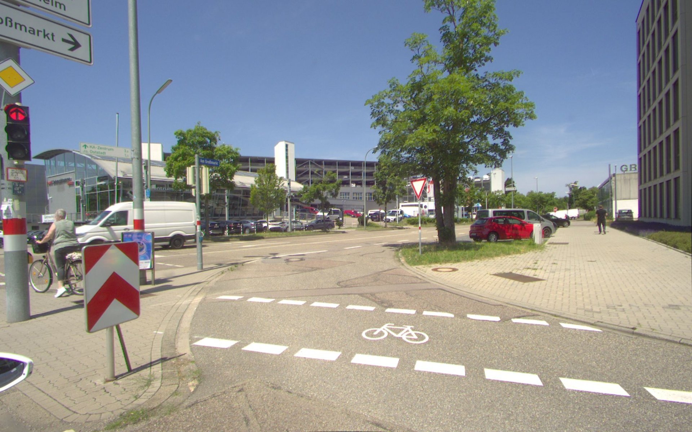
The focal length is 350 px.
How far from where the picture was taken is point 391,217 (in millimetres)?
58501

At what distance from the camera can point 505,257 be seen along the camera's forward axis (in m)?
12.7

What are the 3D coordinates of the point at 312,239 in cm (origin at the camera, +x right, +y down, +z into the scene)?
(-255, 122, 2663)

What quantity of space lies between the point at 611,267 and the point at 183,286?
11.3 metres

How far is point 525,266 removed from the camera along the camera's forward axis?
34.5 feet

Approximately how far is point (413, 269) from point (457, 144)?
4.76m

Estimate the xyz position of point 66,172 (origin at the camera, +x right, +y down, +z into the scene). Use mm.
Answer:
(-38950, -6726, 49155)

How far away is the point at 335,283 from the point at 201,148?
20.1 m

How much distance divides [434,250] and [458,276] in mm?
4820

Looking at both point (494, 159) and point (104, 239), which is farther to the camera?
point (104, 239)

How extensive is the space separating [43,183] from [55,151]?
49.5ft

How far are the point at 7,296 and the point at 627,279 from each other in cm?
1357

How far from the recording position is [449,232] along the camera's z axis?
15143 millimetres

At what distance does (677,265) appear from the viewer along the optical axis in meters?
9.74

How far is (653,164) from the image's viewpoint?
112 feet

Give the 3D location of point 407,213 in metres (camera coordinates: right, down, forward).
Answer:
(11.75, -1.71, 68.11)

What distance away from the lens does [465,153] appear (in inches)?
522

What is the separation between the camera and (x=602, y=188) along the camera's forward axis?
7643 centimetres

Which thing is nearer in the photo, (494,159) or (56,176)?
(494,159)

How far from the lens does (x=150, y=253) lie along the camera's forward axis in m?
8.57

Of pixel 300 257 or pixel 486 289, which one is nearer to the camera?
pixel 486 289

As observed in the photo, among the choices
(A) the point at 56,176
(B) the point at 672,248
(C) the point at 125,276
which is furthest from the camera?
(A) the point at 56,176

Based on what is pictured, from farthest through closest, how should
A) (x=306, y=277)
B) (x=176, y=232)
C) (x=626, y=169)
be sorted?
(x=626, y=169), (x=176, y=232), (x=306, y=277)
